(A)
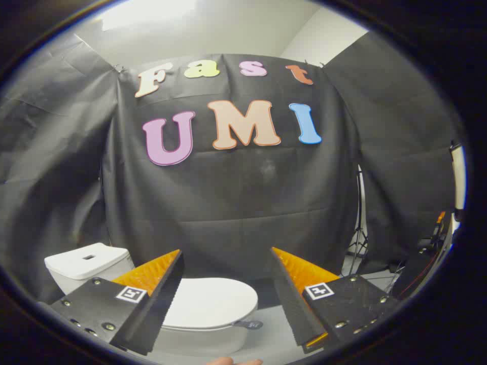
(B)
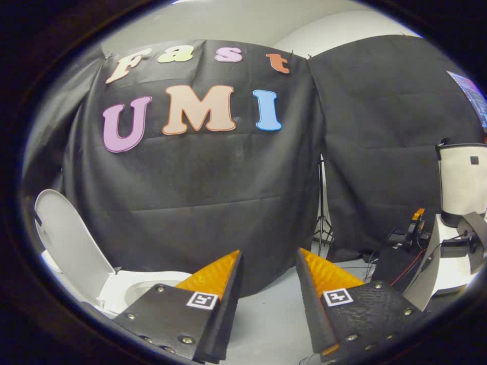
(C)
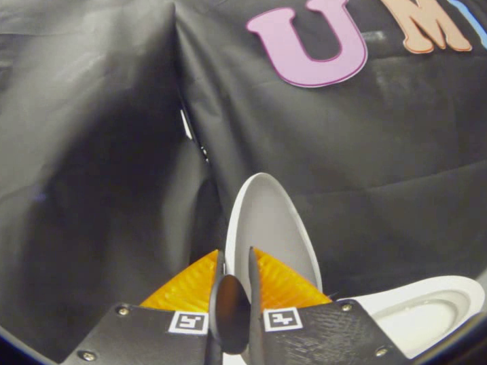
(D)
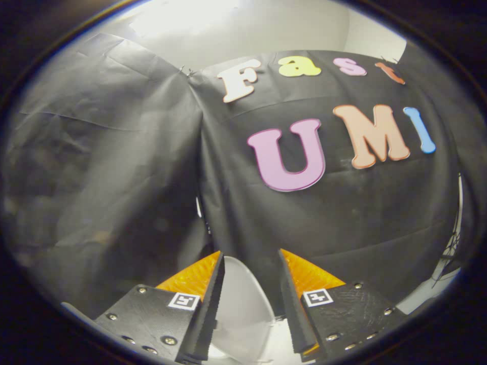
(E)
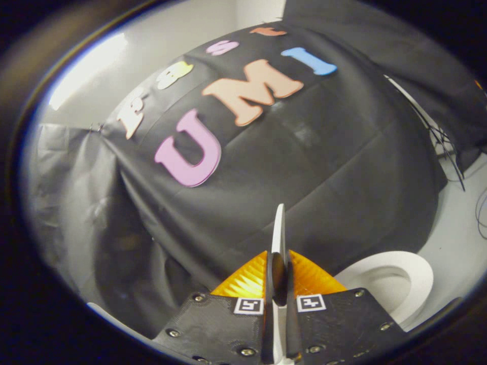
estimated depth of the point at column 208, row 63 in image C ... 57cm
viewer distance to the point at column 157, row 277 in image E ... 49cm
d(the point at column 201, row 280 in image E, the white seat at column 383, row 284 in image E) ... 74cm
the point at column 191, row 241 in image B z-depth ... 81cm
